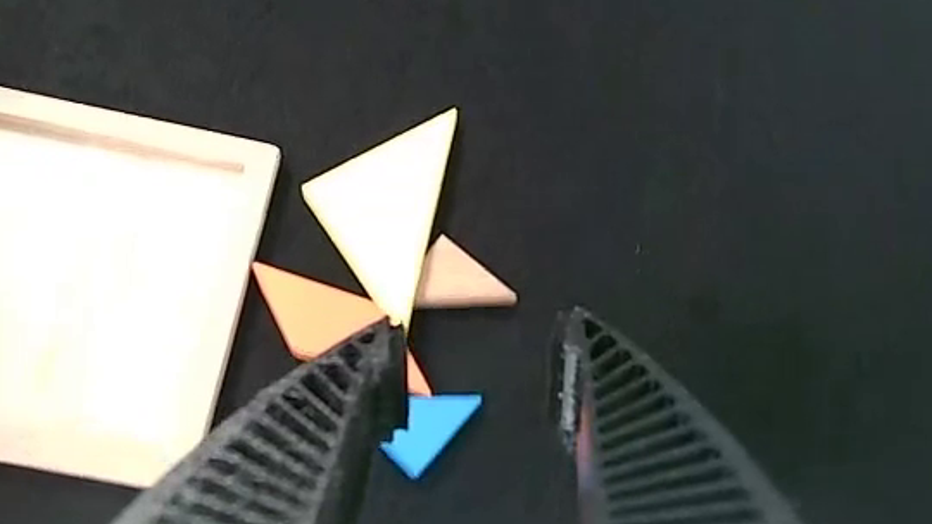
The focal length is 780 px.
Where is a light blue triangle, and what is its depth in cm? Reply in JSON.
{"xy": [430, 430], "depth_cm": 25.6}
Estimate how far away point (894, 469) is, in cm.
28.2
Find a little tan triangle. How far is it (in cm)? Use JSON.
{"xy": [459, 280], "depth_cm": 27.7}
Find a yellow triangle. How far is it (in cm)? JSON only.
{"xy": [382, 205], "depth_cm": 28.1}
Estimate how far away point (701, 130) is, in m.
0.32
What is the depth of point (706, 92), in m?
0.33
